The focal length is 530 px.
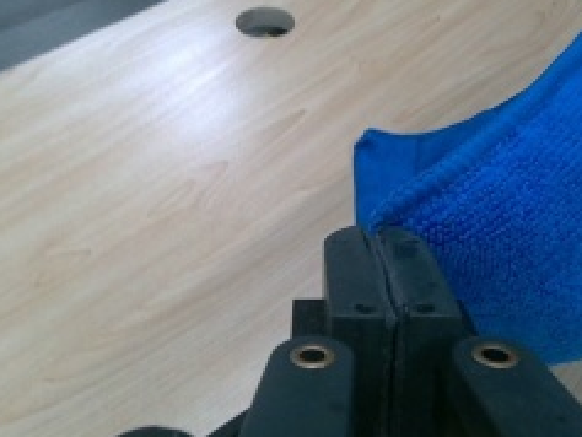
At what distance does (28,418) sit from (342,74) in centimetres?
30.1

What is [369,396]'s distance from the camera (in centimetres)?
7.4

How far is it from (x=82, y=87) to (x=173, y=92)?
65 millimetres

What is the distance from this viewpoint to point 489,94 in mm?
391

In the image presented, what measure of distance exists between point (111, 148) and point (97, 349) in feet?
0.472

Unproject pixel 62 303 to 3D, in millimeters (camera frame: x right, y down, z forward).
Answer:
(-116, 43, 274)

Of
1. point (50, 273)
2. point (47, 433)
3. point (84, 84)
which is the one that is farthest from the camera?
point (84, 84)

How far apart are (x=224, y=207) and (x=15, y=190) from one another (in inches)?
4.96

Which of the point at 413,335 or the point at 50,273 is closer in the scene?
the point at 413,335

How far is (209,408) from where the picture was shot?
23.8cm

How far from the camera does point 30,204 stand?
1.044ft

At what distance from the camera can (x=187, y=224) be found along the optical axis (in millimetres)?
308

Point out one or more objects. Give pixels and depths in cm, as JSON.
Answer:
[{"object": "cloth", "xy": [580, 190], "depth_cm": 11.4}]

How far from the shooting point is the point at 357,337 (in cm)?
7.4

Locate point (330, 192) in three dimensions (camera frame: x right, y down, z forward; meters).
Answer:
(0.024, -0.015, 0.325)

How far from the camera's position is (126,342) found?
26.0 cm

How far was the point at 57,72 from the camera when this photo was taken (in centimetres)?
40.3

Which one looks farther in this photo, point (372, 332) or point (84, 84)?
point (84, 84)
